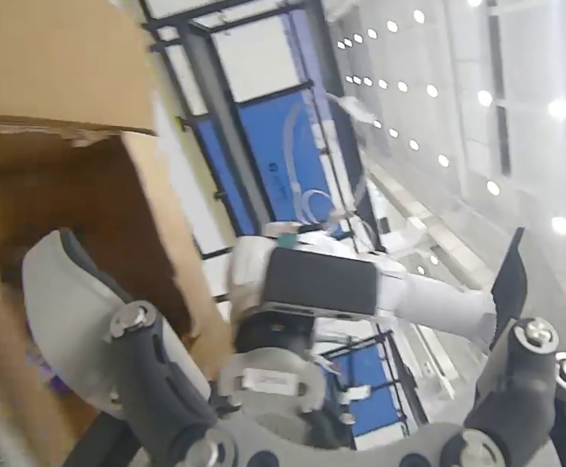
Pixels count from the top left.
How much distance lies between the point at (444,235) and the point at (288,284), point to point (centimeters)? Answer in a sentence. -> Between the point at (444,235) and the point at (288,284), the distance is 651.0 cm.
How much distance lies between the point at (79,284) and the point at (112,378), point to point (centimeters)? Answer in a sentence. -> Between the point at (79,284) and the point at (112,378), the distance is 2.2 cm.
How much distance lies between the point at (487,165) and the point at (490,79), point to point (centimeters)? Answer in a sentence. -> Between the point at (487,165) and the point at (490,79), the distance is 129.8 cm.
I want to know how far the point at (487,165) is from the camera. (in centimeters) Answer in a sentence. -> The z-distance from the camera to the point at (487,165) is 505.3 cm.
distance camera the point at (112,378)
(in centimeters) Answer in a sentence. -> Relative to the camera, the point at (112,378) sits at a depth of 8.5 cm.
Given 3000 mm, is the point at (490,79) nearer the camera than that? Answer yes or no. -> no
